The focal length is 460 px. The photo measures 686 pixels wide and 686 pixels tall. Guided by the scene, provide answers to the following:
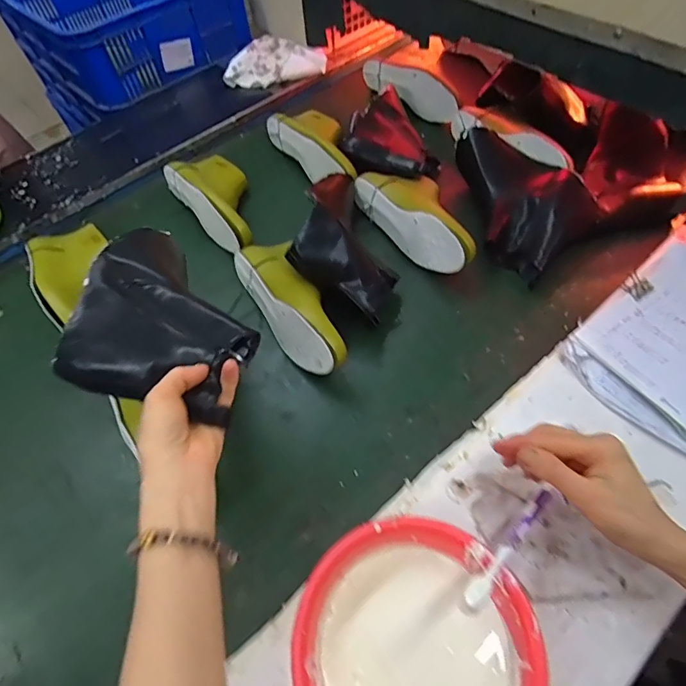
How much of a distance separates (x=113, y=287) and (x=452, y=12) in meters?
0.669

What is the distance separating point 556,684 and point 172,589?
35.0 cm

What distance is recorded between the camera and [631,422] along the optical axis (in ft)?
1.694

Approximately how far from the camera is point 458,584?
41.6cm

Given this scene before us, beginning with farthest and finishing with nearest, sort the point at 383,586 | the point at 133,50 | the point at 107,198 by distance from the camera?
the point at 133,50, the point at 107,198, the point at 383,586

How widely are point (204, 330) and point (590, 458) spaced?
362mm

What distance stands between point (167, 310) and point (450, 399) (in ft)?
1.148

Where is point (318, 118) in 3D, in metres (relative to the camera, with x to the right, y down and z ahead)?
(-0.047, -0.444, 0.900)

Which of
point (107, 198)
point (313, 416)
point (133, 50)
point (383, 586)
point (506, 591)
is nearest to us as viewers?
point (506, 591)

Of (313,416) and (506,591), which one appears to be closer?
(506,591)

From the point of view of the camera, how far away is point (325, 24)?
94.6 cm

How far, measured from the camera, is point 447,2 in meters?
0.710

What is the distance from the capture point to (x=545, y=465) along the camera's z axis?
1.275ft

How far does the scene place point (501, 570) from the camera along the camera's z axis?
380mm

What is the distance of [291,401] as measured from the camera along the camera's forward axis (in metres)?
0.603

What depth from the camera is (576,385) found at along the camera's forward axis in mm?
541

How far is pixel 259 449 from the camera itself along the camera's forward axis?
0.578 meters

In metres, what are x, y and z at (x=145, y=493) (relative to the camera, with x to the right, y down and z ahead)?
(-0.148, 0.112, 0.340)

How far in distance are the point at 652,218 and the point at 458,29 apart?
42.4cm

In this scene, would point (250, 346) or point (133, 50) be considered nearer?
point (250, 346)

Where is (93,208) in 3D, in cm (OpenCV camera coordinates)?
(-44.9, -24.3, 82.2)

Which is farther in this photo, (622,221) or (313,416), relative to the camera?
(622,221)

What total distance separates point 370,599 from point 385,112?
77.8 centimetres
